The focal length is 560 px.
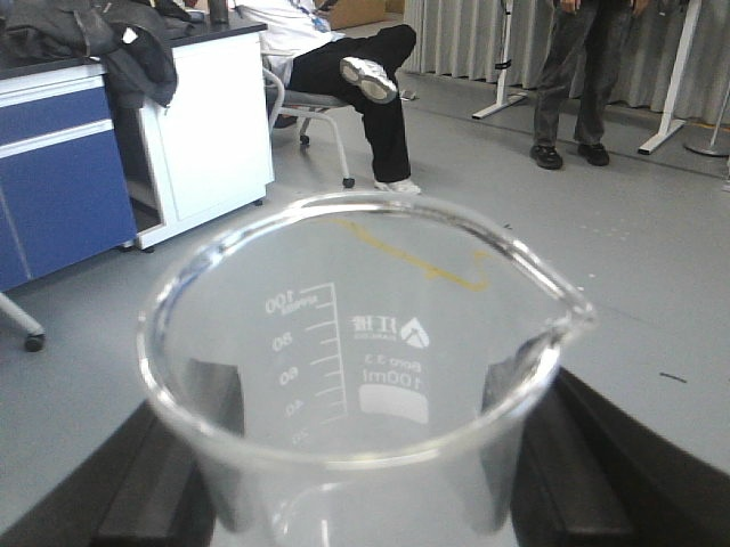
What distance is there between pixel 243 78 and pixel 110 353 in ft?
3.945

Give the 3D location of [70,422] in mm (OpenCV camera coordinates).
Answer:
(-777, 440, 1509)

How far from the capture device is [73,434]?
1472 mm

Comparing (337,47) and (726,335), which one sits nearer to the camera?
(726,335)

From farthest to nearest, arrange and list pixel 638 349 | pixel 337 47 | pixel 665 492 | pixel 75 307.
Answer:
1. pixel 337 47
2. pixel 75 307
3. pixel 638 349
4. pixel 665 492

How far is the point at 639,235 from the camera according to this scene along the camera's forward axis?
2.334 metres

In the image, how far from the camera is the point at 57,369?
5.506ft

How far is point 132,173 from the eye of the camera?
2.227 m

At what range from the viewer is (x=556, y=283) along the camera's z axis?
0.386 ft

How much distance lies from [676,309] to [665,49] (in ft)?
7.644

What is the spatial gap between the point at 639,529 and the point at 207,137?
2342 millimetres

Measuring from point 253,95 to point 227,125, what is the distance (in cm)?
17.7

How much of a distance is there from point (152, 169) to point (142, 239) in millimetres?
281

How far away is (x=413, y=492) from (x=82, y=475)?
0.161 feet

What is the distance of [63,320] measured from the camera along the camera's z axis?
6.185 ft

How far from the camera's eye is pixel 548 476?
0.087 metres

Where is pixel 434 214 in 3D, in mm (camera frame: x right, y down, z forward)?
(16, -9, 127)

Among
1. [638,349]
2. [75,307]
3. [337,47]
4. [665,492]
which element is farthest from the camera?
[337,47]

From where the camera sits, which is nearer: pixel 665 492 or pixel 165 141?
pixel 665 492

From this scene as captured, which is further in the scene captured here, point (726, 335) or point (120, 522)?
point (726, 335)

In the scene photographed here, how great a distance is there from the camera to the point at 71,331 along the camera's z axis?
6.025 ft

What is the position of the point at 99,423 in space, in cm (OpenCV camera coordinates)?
(-69.6, 44.2, 150.3)

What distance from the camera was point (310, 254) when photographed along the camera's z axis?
0.448 ft
